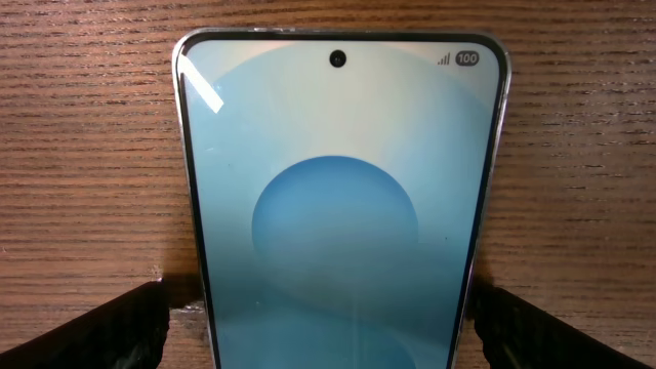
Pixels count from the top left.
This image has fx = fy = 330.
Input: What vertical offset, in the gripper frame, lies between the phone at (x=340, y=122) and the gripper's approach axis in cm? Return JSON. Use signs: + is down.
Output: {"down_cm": -5.2}
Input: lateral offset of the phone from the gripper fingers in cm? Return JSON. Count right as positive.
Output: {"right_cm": 0.4}
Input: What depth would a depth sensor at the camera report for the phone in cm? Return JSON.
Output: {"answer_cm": 7.5}
